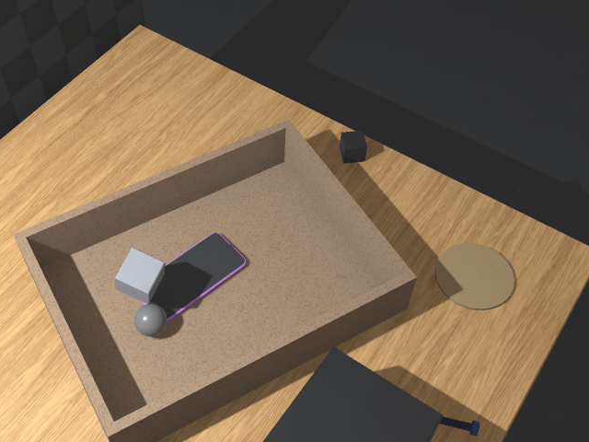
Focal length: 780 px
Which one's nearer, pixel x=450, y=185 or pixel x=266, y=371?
pixel x=266, y=371

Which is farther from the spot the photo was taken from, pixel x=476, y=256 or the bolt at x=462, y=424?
pixel x=476, y=256

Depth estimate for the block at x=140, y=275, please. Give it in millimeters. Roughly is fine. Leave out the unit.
916

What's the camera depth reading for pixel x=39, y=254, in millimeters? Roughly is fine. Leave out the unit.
996

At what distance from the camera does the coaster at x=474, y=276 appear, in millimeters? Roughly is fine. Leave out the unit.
1033

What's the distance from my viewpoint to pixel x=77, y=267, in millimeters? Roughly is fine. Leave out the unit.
1020

